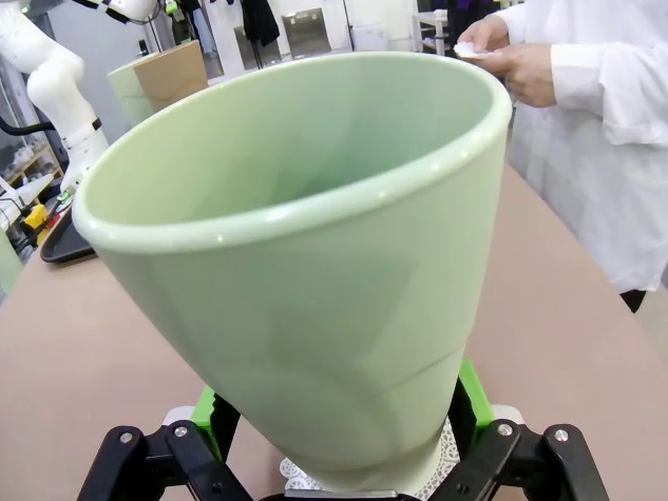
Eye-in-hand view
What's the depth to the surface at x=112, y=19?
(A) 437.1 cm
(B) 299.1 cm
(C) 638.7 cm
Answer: B
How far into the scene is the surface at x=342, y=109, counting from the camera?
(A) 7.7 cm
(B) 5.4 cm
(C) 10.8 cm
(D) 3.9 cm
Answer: C
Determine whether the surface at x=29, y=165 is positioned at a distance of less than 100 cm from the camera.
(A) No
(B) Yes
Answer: A
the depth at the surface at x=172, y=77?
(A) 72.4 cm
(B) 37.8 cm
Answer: B
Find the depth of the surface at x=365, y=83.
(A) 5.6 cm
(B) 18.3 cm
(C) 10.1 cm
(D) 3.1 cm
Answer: C
